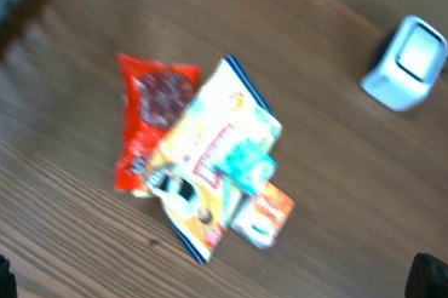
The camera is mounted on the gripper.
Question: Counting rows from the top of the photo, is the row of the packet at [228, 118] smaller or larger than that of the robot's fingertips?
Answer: smaller

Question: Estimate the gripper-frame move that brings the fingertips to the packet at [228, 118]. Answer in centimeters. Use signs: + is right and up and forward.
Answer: (+2.0, -12.2, +37.8)

